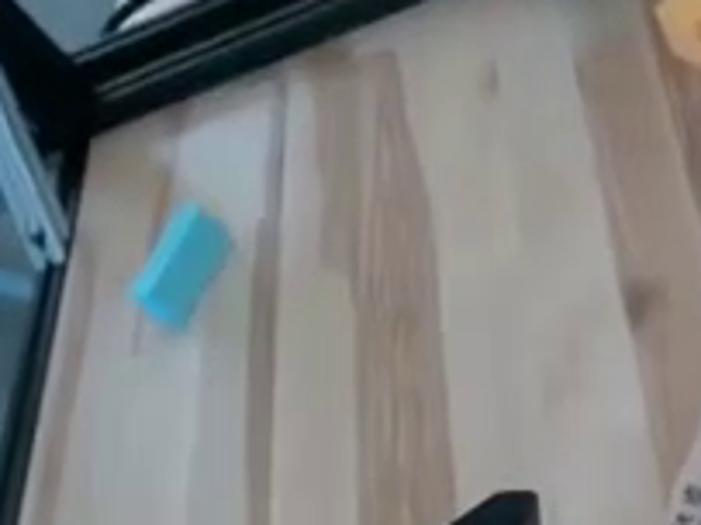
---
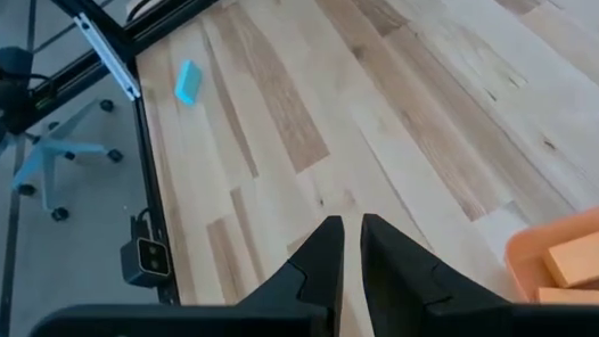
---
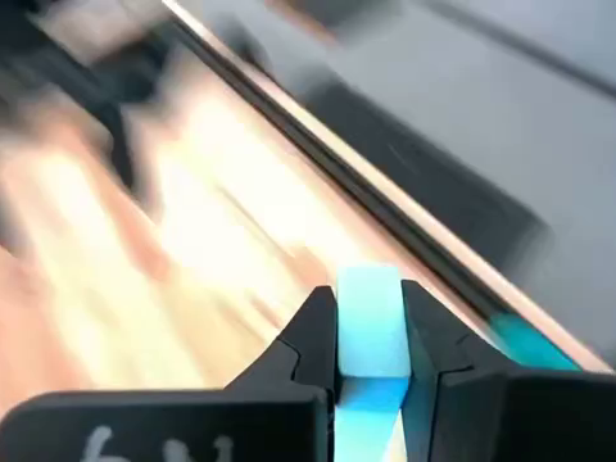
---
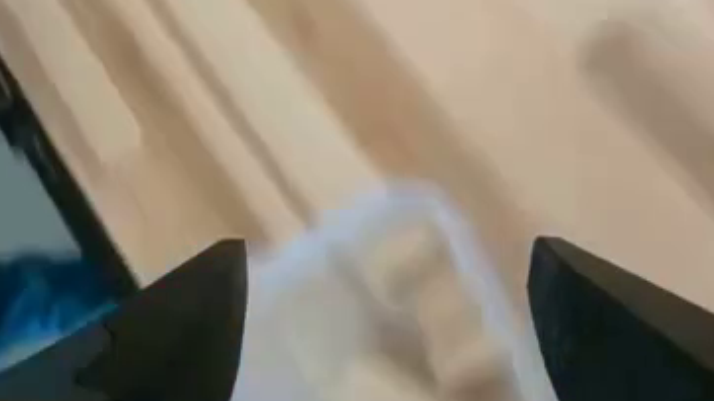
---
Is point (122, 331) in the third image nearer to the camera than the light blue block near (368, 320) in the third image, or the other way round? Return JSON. {"value": "light blue block near (368, 320) in the third image"}
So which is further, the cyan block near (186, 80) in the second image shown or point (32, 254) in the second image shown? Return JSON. {"value": "point (32, 254) in the second image shown"}
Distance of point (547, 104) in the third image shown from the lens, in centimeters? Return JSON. {"value_cm": 167.8}
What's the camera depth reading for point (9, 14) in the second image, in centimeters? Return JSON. {"value_cm": 354.3}
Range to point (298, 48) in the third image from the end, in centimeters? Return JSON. {"value_cm": 53.4}
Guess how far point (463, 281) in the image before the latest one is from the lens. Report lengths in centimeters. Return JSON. {"value_cm": 38.4}
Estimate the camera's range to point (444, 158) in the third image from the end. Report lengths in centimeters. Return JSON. {"value_cm": 37.5}
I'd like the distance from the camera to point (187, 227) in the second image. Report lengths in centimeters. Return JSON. {"value_cm": 47.4}
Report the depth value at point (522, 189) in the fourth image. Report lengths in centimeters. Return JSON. {"value_cm": 26.1}
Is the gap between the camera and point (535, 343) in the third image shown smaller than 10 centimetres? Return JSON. {"value": false}
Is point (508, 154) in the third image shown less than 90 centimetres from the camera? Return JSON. {"value": false}
